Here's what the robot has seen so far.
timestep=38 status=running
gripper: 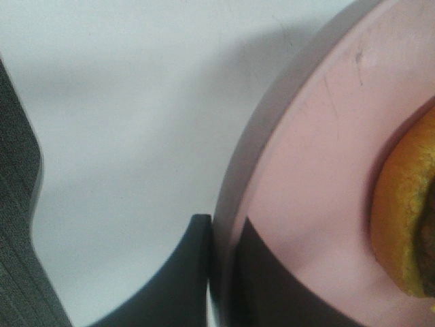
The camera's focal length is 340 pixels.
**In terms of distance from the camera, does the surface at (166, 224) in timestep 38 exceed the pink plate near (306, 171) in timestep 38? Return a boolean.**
true

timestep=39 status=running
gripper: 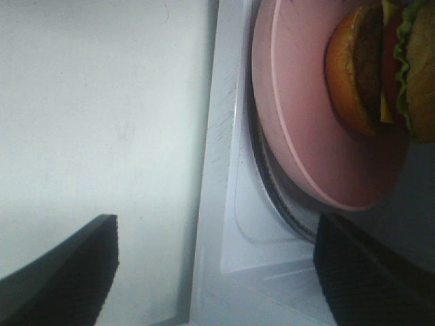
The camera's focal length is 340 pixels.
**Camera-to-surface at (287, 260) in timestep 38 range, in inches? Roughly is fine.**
about 5 in

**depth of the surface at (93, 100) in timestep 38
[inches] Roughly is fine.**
about 7 in

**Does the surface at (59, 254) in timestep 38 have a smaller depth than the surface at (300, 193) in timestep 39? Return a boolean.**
true

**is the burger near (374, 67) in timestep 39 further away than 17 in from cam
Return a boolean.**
false

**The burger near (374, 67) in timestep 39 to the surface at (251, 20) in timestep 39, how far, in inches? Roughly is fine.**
about 4 in

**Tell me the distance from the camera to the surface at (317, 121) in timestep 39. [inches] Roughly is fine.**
about 10 in

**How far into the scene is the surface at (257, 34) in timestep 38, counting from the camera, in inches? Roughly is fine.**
about 9 in

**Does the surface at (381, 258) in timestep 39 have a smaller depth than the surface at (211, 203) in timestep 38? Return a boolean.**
true

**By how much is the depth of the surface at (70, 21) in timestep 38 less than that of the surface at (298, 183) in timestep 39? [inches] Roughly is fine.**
3 in

